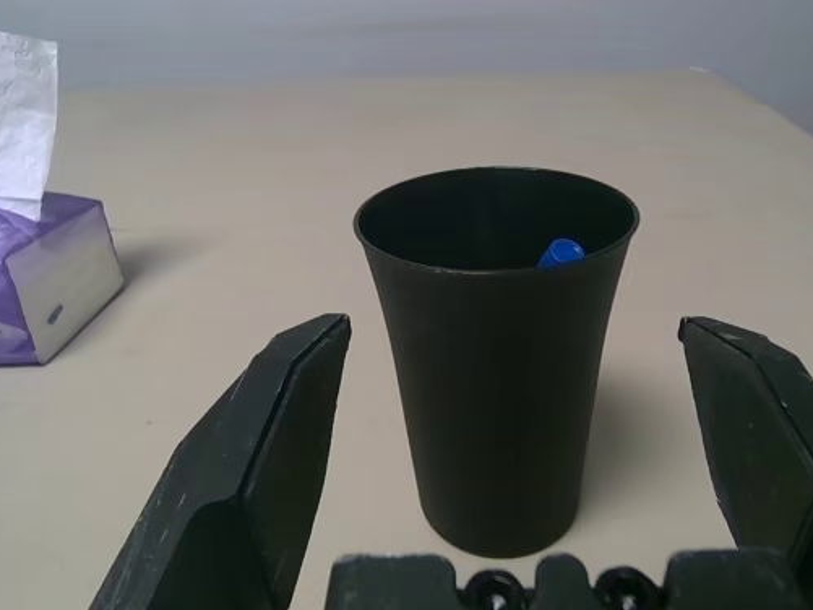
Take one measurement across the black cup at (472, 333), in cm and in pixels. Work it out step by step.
Actual size ≈ 13.0 cm
Opposite edges: (431, 525), (508, 168)
Size in pixels = √((508 − 431)² + (525 − 168)²) = 365 px
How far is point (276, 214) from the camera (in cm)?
51.1
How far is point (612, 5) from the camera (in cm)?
129.0
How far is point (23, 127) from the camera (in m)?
0.348
